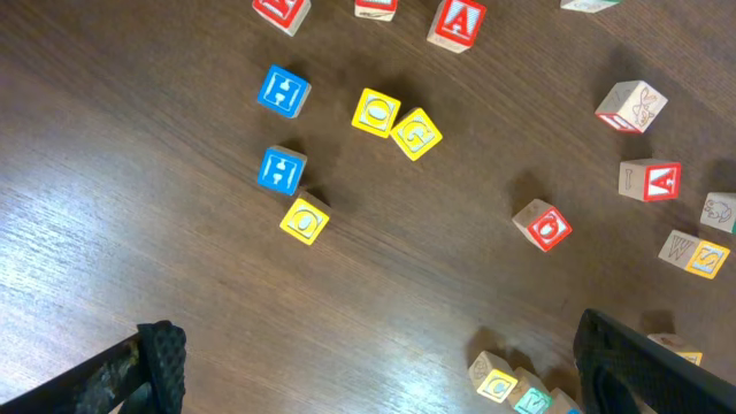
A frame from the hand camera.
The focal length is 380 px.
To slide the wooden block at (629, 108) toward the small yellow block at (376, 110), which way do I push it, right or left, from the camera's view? Left
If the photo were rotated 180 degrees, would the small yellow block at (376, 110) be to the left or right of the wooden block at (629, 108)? Right
